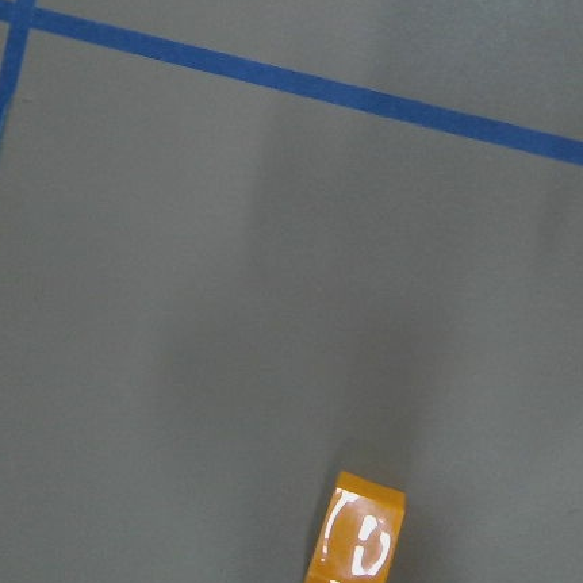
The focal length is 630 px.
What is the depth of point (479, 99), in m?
0.271
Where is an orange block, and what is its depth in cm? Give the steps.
Position in the image: (353, 553)
Endpoints: (320, 536), (391, 558)
Size in the image = √((391 − 320)² + (558 − 536)²) = 74 px
Real size ≈ 3.1 cm
Depth = focal length × real size / size in the image = 630 × 3.1 / 74 = 26.4 cm
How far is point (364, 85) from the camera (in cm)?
27.6
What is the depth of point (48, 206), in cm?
29.3
